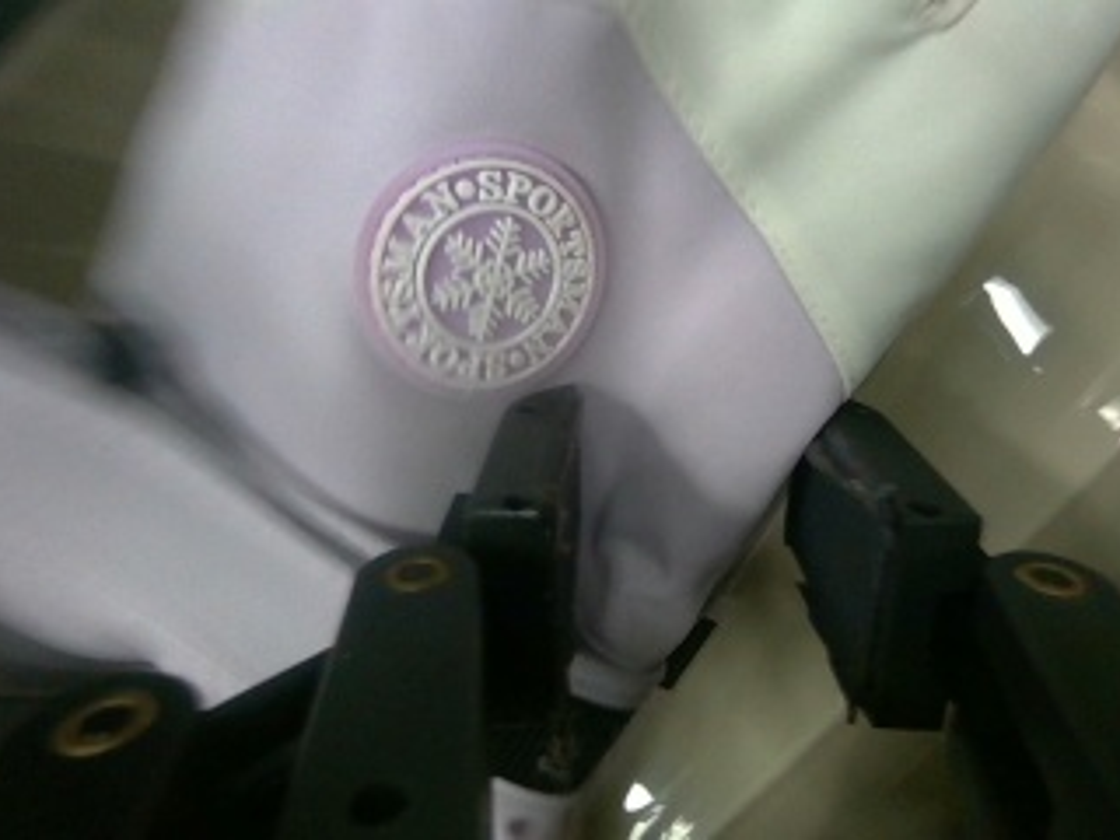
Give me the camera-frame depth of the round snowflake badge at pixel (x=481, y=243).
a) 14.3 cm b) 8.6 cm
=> b) 8.6 cm
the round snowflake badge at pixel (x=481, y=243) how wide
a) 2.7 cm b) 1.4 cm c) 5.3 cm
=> a) 2.7 cm
